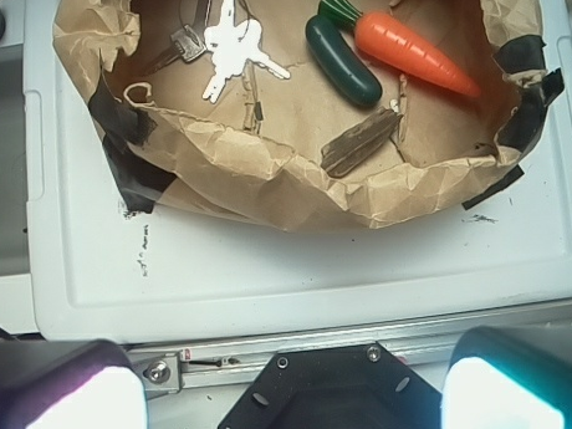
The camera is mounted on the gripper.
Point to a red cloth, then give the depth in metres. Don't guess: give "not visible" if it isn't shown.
not visible

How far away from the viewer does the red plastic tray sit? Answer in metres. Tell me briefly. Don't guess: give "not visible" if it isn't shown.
not visible

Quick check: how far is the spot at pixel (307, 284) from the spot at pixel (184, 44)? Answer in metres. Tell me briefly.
About 0.195 m.

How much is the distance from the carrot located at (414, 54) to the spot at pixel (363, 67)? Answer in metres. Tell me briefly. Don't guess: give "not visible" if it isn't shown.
About 0.035 m apart.

